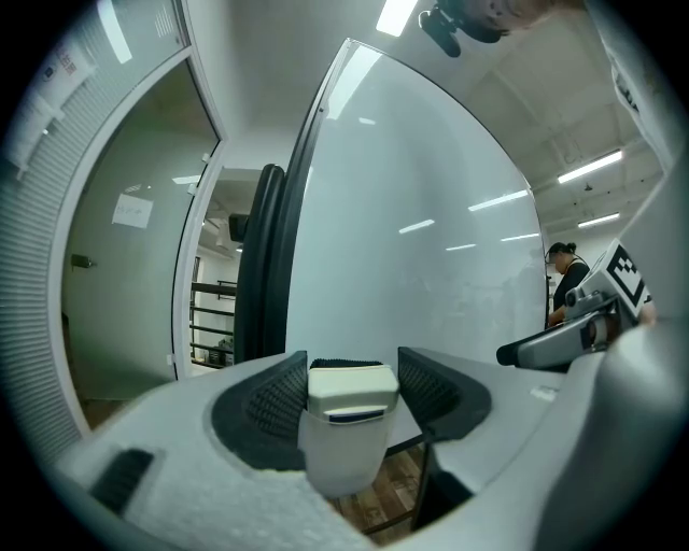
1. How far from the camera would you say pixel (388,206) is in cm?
16.9 cm
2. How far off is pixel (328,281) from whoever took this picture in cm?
14.1 cm
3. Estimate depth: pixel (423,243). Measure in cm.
18.1 cm
